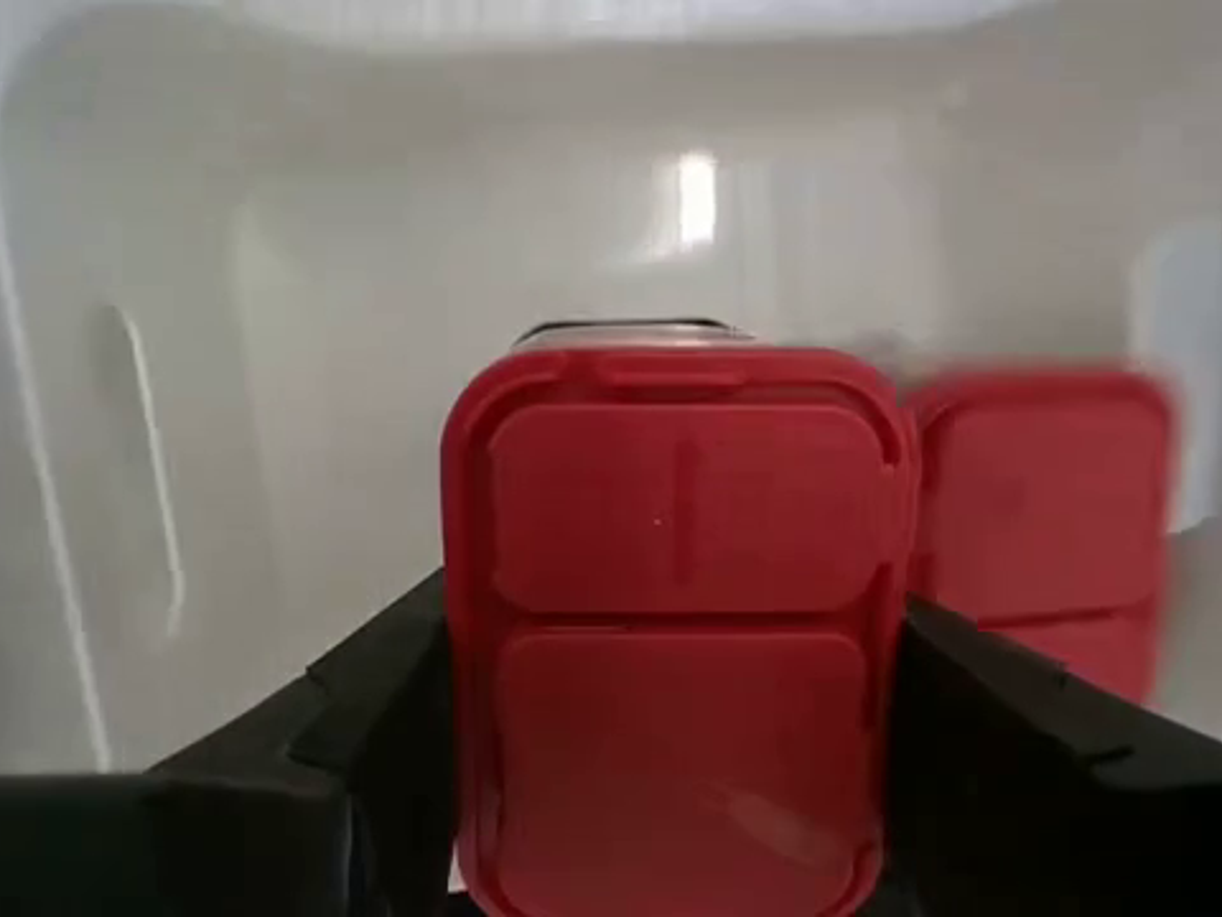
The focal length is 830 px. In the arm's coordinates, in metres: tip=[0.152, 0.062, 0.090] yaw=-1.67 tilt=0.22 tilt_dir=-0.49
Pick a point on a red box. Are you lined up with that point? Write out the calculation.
Red box: at (678, 648)
Where the gripper would land: (660, 606)
Error right in the image ≈ -0.004 m
Error up in the image ≈ 0.006 m, after correcting for the viewing angle (in raw pixels, the point is below the landing spot)
Image right, in the arm's axes = (cos(yaw), sin(yaw)) = (cos(-1.67), sin(-1.67)) = (-0.099, -0.995)
Image up, in the arm's axes = (-sin(yaw), cos(yaw)) = (0.995, -0.099)
Move = error right × image right + error up × image up = -0.004 × (-0.099, -0.995) + 0.006 × (0.995, -0.099) = (0.006, 0.003) m
New position = tip + move = (0.152, 0.062) + (0.006, 0.003) = (0.158, 0.065) m
Distance to move = √(0.006² + 0.003²) = 0.007 m
Lined up (within 0.02 m)? 0.007 < 0.02, so yes
